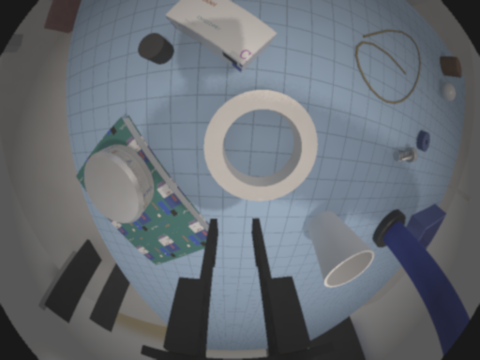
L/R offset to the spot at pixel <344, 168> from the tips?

I'd say 14.2 centimeters right.

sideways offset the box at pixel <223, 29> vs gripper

Should be 0.8 centimeters left.

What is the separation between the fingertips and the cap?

It measures 17.8 centimeters.

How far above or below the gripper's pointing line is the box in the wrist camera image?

Should be 17.1 centimeters up.

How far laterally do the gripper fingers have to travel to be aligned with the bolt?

About 25.7 centimeters right, I think.

